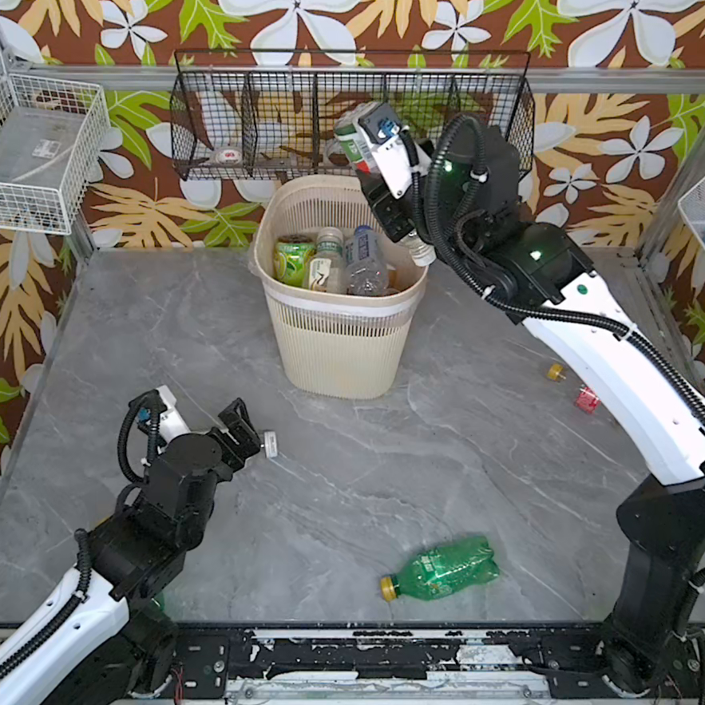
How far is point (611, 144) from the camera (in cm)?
105.7
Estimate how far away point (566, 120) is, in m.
1.02
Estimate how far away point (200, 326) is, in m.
1.11
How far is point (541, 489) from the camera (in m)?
0.91
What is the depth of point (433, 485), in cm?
91.8
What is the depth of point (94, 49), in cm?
92.1
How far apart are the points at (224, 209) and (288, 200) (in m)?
0.31
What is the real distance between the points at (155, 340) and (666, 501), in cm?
86.9
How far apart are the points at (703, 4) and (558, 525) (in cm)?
80.8
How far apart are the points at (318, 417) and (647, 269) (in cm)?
80.0
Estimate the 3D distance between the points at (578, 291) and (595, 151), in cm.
69.2
